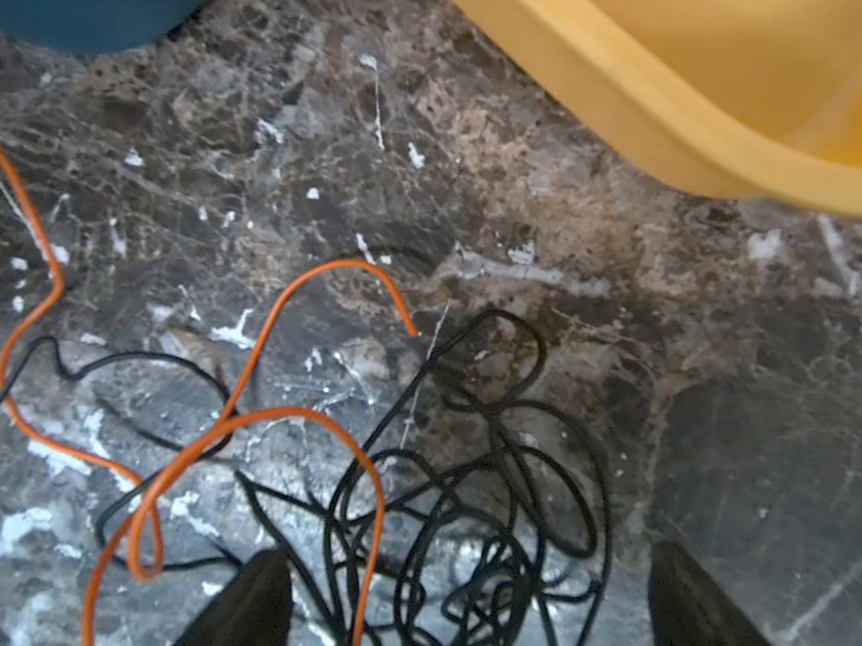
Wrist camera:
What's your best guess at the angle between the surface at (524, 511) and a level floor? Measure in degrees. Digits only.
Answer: 1
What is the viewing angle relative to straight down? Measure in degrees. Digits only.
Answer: 10
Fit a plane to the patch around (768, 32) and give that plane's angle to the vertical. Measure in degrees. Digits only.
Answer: 87
